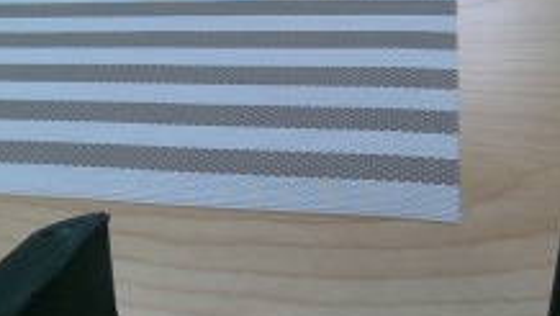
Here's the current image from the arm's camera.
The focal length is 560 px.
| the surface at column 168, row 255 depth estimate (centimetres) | 17.9 |
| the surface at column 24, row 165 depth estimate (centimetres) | 21.3 |
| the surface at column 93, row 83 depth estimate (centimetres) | 23.9 |
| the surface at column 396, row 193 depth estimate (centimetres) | 18.3 |
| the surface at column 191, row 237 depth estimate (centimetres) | 18.2 |
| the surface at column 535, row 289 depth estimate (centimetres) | 15.6 |
